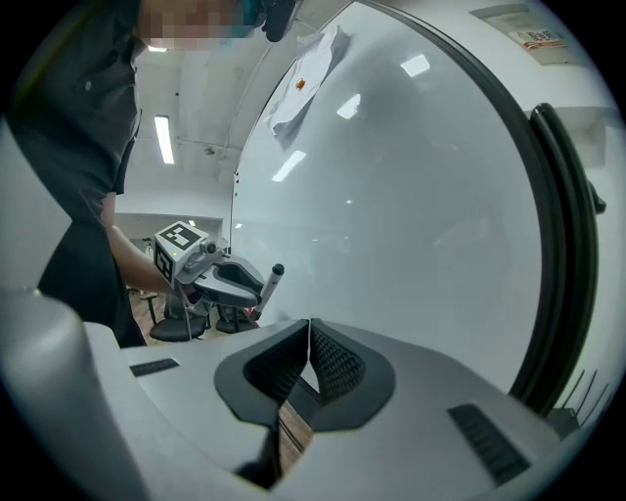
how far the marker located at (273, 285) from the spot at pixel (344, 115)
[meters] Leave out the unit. 0.240
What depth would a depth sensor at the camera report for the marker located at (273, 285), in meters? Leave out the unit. 0.186
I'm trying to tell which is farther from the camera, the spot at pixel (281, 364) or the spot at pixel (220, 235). spot at pixel (220, 235)
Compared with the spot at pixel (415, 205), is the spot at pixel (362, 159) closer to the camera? No.
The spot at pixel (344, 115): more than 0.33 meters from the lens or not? No.
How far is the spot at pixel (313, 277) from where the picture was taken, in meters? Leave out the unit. 0.208
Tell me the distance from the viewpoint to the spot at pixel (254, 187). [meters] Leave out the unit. 0.470
